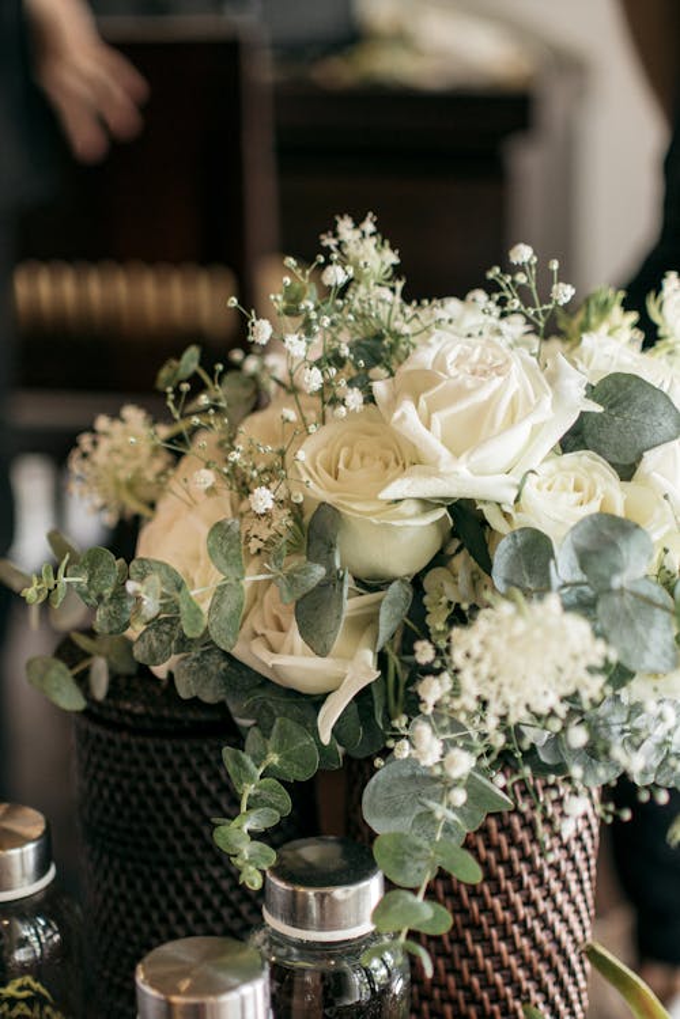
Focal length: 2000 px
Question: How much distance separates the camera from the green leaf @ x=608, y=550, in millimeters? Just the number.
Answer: 798

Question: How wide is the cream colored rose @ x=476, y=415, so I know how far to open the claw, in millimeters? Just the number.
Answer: 79

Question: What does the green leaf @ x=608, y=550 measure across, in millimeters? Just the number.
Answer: 35

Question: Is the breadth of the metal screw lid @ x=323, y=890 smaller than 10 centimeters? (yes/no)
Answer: yes

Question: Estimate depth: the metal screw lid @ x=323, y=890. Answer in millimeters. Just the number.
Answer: 829

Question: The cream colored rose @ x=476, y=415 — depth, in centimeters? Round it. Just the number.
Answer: 84

